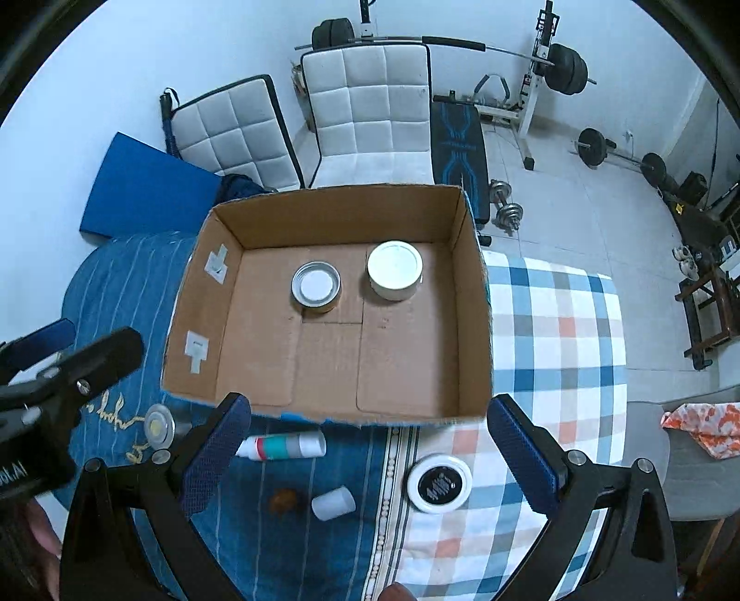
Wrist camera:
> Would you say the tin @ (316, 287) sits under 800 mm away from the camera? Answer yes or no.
Yes
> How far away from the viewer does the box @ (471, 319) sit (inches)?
Around 11.2 in
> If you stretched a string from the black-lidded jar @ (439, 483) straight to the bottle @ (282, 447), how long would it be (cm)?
Around 18.1 cm
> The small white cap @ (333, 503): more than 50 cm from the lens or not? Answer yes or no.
No
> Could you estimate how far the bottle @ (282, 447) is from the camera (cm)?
Around 29.3 cm
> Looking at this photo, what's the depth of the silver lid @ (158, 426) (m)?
Around 0.288 m
